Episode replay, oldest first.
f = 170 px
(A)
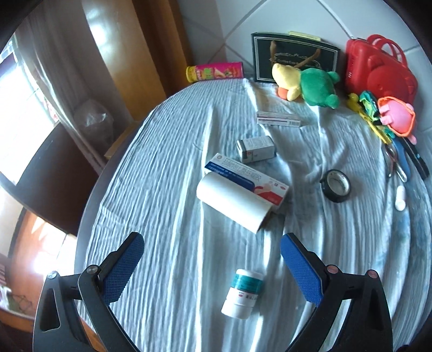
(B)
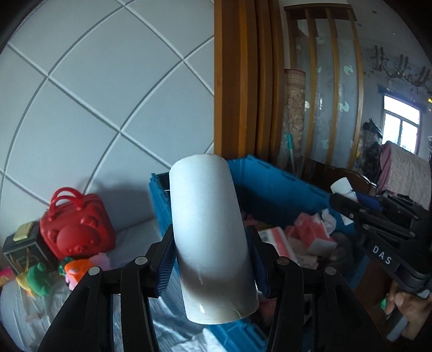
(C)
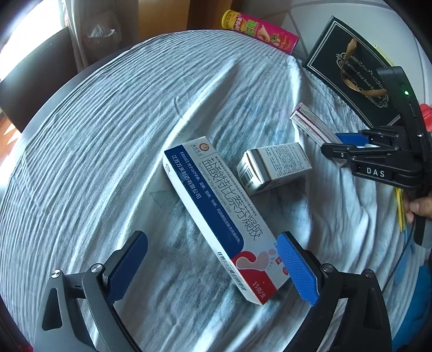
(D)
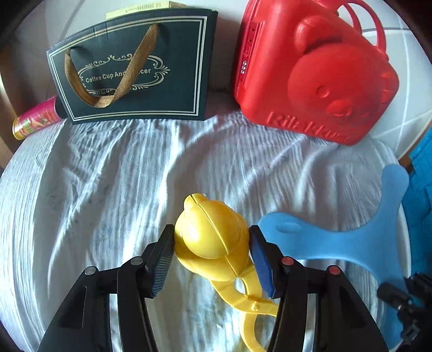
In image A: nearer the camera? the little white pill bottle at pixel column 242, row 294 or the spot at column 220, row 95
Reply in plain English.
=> It's the little white pill bottle at pixel column 242, row 294.
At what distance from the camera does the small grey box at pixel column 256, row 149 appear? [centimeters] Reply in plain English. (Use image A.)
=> The small grey box at pixel column 256, row 149 sits about 25.7 cm away.
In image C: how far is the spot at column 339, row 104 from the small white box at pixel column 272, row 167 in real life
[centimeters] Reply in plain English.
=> Looks like 30.7 cm.
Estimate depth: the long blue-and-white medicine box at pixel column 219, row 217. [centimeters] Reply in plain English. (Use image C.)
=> Close to 10.8 cm.
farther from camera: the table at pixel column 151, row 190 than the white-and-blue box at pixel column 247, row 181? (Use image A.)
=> yep
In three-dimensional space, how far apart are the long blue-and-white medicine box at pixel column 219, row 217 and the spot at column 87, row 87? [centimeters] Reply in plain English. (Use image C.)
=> Around 25.9 cm, point to point.
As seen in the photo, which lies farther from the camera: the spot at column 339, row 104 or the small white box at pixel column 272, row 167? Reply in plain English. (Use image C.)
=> The spot at column 339, row 104 is farther.
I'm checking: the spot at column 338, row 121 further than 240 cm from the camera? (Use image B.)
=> nope
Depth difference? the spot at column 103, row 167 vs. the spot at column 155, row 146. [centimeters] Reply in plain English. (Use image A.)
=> Roughly 74.4 cm.
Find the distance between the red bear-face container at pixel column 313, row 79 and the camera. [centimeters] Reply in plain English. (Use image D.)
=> Maybe 18.5 cm.
